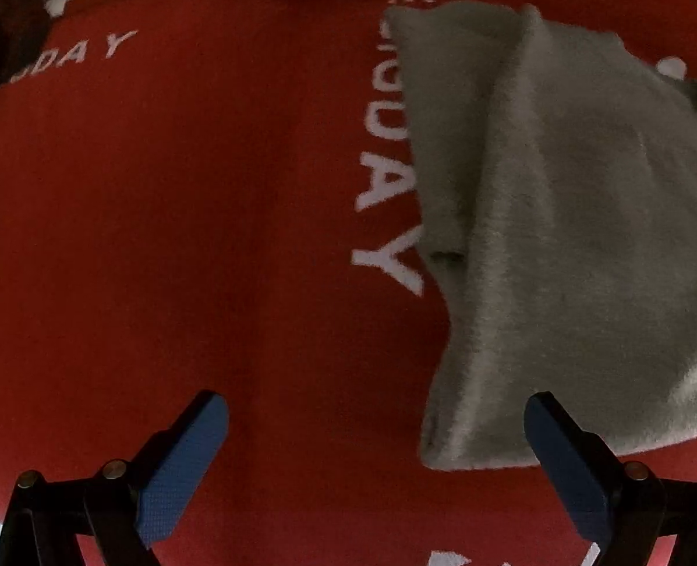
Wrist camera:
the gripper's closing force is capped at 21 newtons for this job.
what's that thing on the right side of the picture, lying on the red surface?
a folded grey cloth
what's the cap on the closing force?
21 newtons
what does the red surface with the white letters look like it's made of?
it looks like it's made of woven fabric.
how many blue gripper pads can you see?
two
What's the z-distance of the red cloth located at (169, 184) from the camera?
about 17 centimetres
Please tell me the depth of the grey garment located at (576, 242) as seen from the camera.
about 14 centimetres
